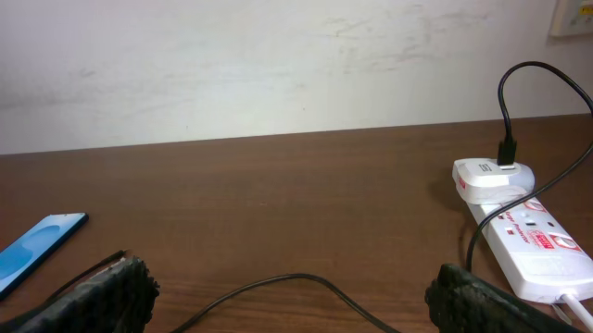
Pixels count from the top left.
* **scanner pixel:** Scanner not visible
* **the white plug adapter located at [492, 178] lateral side vs the fingertips:** Right
